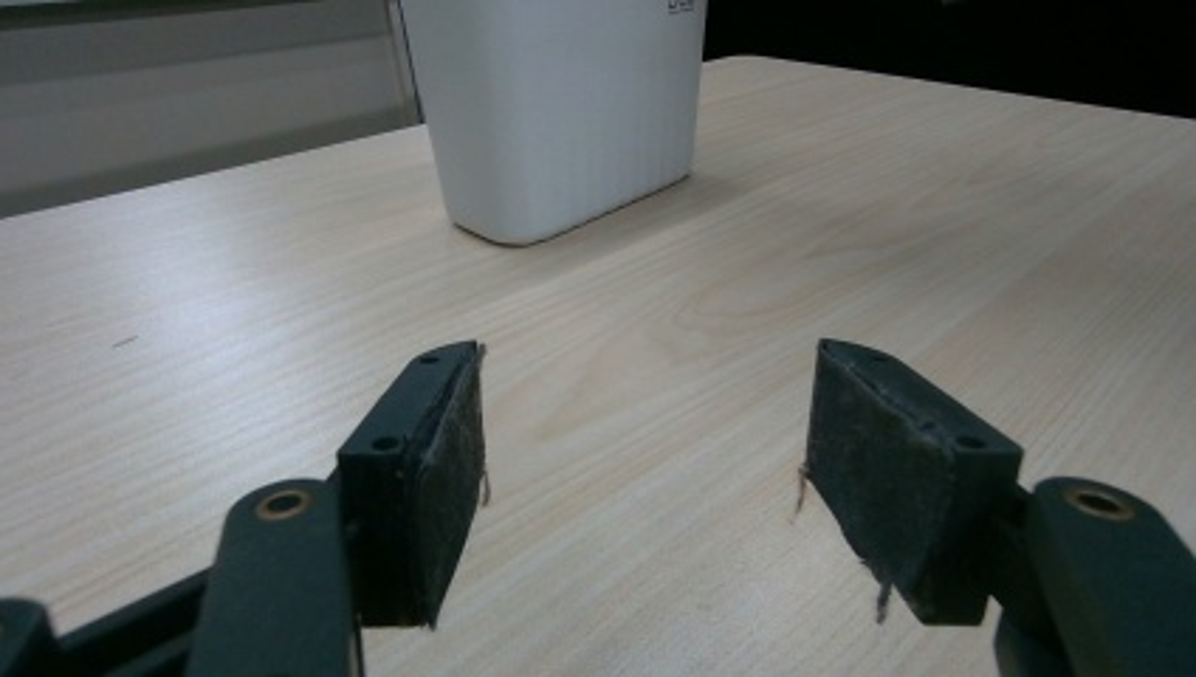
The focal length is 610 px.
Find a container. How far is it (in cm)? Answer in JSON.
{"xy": [554, 77], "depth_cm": 25.3}
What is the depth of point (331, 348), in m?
0.226
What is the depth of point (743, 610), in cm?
13.8
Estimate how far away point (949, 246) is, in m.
0.281
